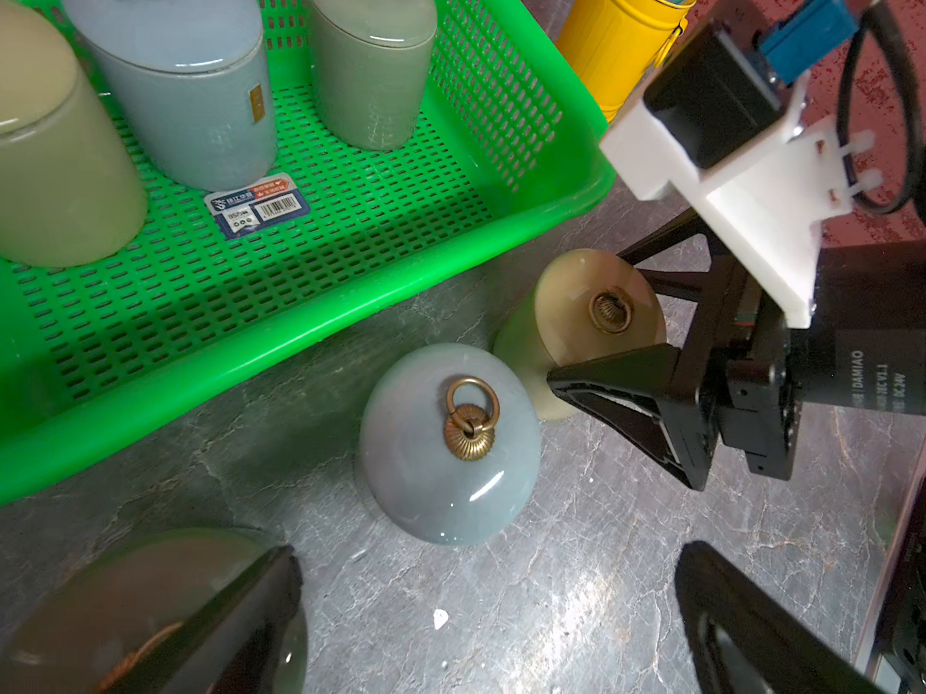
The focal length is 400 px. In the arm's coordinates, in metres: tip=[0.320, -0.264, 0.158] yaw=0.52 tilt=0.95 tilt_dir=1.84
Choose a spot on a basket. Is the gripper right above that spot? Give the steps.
Basket: at (79, 355)
Spot straight below the gripper: (399, 547)
Offset right in the picture ≈ -0.170 m
Offset up in the picture ≈ 0.083 m
Picture right, in the arm's axes = (cos(yaw), sin(yaw)) = (cos(0.52), sin(0.52)) = (0.868, 0.497)
Picture up, in the arm's axes = (-sin(yaw), cos(yaw)) = (-0.497, 0.868)
Move = offset right × picture right + offset up × picture up = -0.170 × (0.868, 0.497) + 0.083 × (-0.497, 0.868) = (-0.189, -0.012) m
Target = tip + move = (0.320, -0.264) + (-0.189, -0.012) = (0.131, -0.276) m
Length of the move = √((-0.189)² + (-0.012)²) = 0.189 m
Lined up (within 0.02 m)? 0.189 ≥ 0.02, so no
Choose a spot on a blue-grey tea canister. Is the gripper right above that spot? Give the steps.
Blue-grey tea canister: at (177, 45)
Spot straight below the gripper: (399, 547)
Offset right in the picture ≈ -0.134 m
Offset up in the picture ≈ 0.197 m
Picture right, in the arm's axes = (cos(yaw), sin(yaw)) = (cos(0.52), sin(0.52)) = (0.868, 0.497)
Picture up, in the arm's axes = (-sin(yaw), cos(yaw)) = (-0.497, 0.868)
Move = offset right × picture right + offset up × picture up = -0.134 × (0.868, 0.497) + 0.197 × (-0.497, 0.868) = (-0.214, 0.104) m
Target = tip + move = (0.320, -0.264) + (-0.214, 0.104) = (0.106, -0.160) m
Length of the move = √((-0.214)² + 0.104²) = 0.238 m
Lined up (within 0.02 m)? 0.238 ≥ 0.02, so no
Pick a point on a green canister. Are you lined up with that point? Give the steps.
Green canister: at (372, 30)
Spot straight below the gripper: (399, 547)
Offset right in the picture ≈ -0.053 m
Offset up in the picture ≈ 0.257 m
Picture right, in the arm's axes = (cos(yaw), sin(yaw)) = (cos(0.52), sin(0.52)) = (0.868, 0.497)
Picture up, in the arm's axes = (-sin(yaw), cos(yaw)) = (-0.497, 0.868)
Move = offset right × picture right + offset up × picture up = -0.053 × (0.868, 0.497) + 0.257 × (-0.497, 0.868) = (-0.174, 0.197) m
Target = tip + move = (0.320, -0.264) + (-0.174, 0.197) = (0.146, -0.067) m
Length of the move = √((-0.174)² + 0.197²) = 0.263 m
Lined up (within 0.02 m)? 0.263 ≥ 0.02, so no
